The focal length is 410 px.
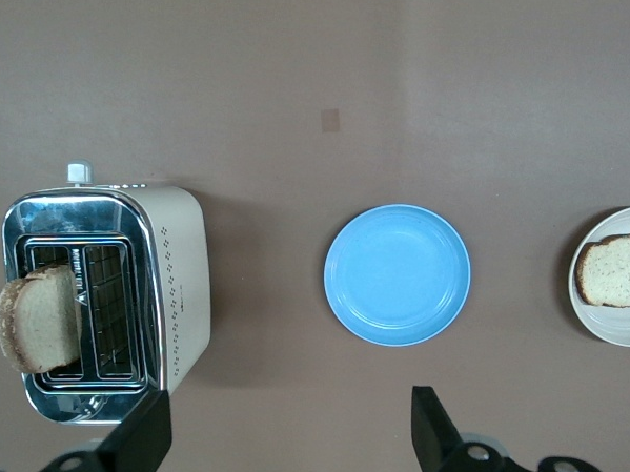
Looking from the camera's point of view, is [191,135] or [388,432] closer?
[191,135]

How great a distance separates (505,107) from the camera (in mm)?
536

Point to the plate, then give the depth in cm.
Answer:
(622,325), 55.9 cm

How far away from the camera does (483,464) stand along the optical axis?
9.8 centimetres

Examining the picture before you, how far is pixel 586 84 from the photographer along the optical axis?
1.730 feet

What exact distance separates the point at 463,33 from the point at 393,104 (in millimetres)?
125

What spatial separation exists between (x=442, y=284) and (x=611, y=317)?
243 mm

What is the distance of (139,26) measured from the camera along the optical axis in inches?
21.24

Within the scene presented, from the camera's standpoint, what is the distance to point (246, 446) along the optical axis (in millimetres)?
619

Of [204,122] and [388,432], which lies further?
[388,432]

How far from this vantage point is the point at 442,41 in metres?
0.527

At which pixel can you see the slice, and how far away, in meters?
(616, 270), 0.541 meters

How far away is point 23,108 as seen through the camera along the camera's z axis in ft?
1.838

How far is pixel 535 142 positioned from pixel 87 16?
2.023 ft

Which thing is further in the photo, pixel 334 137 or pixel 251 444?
pixel 251 444

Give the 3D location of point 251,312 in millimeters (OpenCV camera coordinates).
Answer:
(-91, 111, 588)

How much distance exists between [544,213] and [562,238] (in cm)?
4.3

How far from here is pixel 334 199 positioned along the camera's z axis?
56.2 cm

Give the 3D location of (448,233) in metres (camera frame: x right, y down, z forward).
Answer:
(0.179, -0.003, 0.544)
